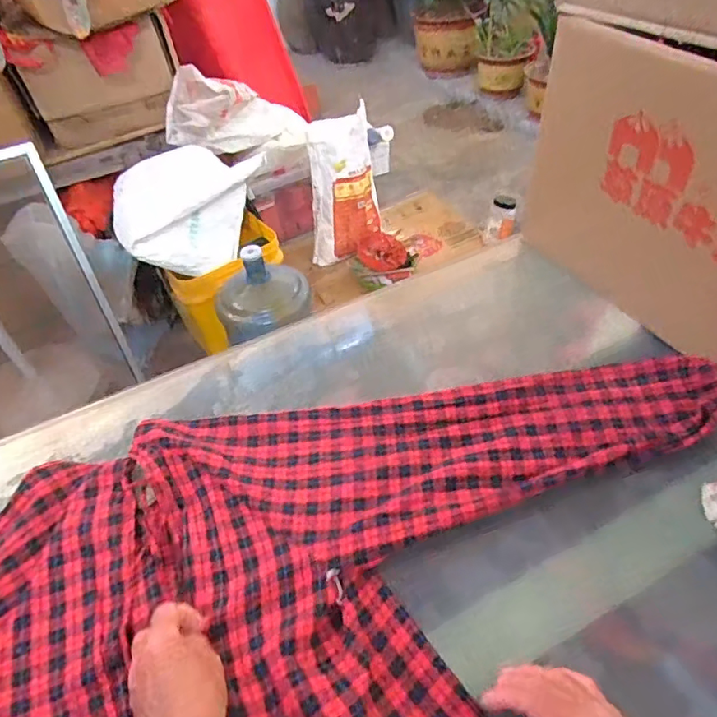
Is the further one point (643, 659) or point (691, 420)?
point (691, 420)

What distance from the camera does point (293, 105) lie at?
2.407m

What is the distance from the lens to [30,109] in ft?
5.516

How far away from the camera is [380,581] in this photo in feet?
1.546

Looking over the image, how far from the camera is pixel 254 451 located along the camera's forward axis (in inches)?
22.75

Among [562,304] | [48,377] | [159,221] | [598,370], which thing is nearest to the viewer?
[598,370]

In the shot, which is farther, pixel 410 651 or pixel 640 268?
pixel 640 268

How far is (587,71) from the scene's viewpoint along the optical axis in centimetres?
61.1

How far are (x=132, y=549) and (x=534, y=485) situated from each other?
1.291ft

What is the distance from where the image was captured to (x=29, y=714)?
16.93 inches

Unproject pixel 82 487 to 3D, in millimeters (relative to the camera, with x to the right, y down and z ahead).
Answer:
(-299, 139, 570)

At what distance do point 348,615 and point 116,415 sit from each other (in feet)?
1.291

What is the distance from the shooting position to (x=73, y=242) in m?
1.409

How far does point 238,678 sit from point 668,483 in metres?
0.427

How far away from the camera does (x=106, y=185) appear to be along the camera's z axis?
6.025 feet

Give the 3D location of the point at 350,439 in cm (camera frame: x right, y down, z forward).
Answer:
(-0.8, 8.8, 57.2)

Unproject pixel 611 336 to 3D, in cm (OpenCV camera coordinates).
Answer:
(31.6, -2.7, 65.7)

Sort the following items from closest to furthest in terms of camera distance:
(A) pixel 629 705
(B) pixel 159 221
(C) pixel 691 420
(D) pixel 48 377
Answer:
(A) pixel 629 705
(C) pixel 691 420
(B) pixel 159 221
(D) pixel 48 377

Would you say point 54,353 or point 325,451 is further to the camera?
point 54,353

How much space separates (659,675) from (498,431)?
245 mm

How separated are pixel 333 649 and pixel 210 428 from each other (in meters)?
0.275

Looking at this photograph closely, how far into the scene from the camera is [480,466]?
0.527 m

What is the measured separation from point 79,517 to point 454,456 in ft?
1.286
